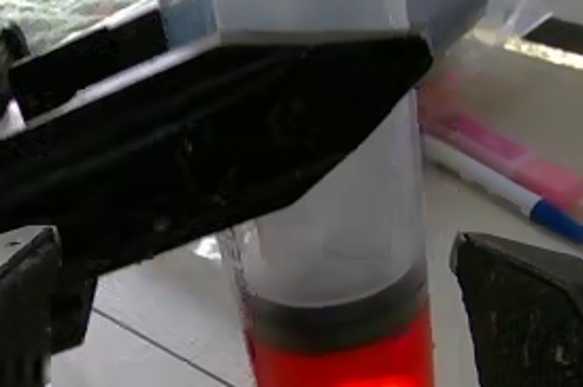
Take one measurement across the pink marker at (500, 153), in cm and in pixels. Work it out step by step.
True size: about 10.3 cm
Edge pixels: (430, 115), (582, 197)
Apparent size = sqrt((582 - 430)^2 + (197 - 115)^2) = 173 px
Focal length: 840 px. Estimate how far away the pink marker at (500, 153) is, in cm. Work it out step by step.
Depth = focal length * true size / apparent size = 840 * 10.3 / 173 = 50.0 cm
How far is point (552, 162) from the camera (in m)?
0.479
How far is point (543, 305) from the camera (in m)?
0.081
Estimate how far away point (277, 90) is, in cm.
11.5
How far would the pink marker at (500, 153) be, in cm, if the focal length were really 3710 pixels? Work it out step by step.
Depth = focal length * true size / apparent size = 3710 * 10.3 / 173 = 220.9 cm
